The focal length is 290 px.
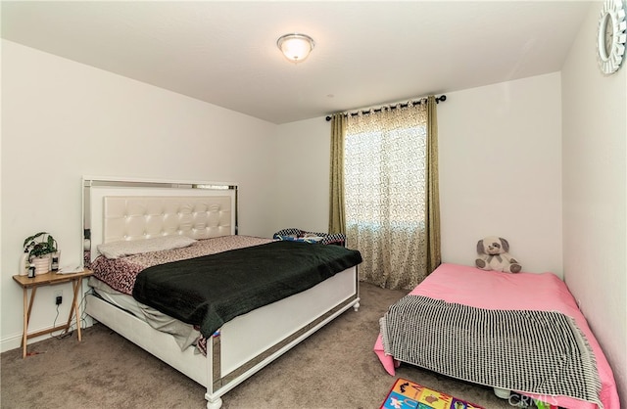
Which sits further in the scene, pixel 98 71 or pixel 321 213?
pixel 321 213

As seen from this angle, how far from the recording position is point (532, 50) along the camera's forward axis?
2.50 metres

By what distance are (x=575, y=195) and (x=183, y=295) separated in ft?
10.2

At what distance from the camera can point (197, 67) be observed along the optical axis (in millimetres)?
2791

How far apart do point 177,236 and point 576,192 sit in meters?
3.83

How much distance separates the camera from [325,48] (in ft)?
8.00

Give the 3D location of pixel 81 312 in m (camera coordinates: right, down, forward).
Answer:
(-2.20, 1.03, 2.74)

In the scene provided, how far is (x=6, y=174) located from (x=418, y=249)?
4128 millimetres

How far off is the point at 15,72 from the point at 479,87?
14.7 feet

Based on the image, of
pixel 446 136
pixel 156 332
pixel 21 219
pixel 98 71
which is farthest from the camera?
pixel 446 136

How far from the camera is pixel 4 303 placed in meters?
2.35

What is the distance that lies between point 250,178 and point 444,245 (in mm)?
2952

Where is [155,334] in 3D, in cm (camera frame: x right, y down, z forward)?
(-109, 90, 199)

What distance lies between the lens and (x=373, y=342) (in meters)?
2.45

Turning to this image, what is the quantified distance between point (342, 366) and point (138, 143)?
3019mm

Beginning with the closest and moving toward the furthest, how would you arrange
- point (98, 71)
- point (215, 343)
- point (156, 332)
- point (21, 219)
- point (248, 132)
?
point (215, 343) → point (156, 332) → point (21, 219) → point (98, 71) → point (248, 132)

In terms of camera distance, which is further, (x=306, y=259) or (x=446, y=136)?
(x=446, y=136)

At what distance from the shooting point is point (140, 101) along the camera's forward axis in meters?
3.17

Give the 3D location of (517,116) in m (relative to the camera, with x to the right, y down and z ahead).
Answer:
(2.23, -0.96, 3.14)

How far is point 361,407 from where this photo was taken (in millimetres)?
1703

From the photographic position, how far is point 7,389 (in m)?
1.86

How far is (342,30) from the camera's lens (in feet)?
7.14
